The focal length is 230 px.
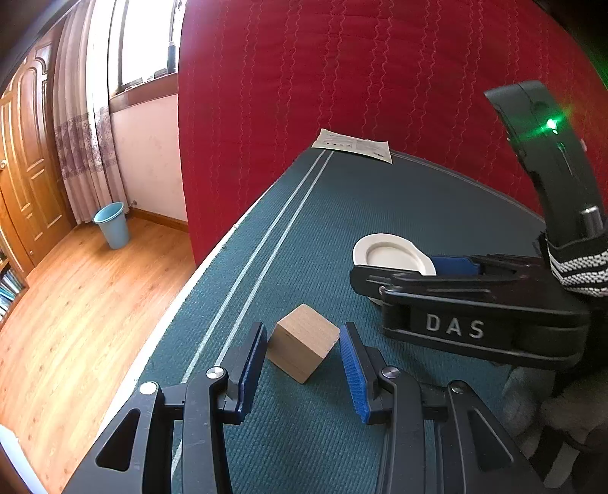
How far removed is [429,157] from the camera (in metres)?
0.424

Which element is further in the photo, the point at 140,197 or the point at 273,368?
the point at 140,197

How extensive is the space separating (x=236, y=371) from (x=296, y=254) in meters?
0.121

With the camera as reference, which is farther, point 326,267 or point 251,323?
point 326,267

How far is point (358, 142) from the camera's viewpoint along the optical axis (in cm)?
40.2

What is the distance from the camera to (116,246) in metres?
1.148

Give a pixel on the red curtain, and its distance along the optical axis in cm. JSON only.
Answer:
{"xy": [361, 76], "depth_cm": 35.9}

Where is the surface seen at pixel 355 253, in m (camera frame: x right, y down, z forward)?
(0.036, -0.010, 0.164)

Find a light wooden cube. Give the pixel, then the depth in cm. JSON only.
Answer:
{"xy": [304, 348], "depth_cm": 11.2}

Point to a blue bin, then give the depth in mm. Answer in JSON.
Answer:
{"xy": [112, 224], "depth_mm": 1031}

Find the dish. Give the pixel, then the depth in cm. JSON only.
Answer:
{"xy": [391, 255], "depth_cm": 16.9}

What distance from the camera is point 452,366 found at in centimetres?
12.7

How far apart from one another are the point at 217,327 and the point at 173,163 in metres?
1.247

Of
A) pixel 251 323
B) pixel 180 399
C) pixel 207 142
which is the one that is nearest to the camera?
pixel 180 399

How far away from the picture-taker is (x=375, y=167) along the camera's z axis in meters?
0.341

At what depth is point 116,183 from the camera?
1.151 meters

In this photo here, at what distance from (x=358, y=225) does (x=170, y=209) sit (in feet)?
4.612

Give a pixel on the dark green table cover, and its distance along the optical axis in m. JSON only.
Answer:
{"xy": [342, 213], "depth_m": 0.236}

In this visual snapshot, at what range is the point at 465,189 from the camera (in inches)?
13.64

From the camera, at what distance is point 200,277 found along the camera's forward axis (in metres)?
0.164

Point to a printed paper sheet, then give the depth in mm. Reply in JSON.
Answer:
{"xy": [353, 145], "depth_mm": 386}

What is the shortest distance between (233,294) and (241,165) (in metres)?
0.527

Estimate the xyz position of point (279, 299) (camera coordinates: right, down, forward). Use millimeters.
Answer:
(-17, 22, 158)
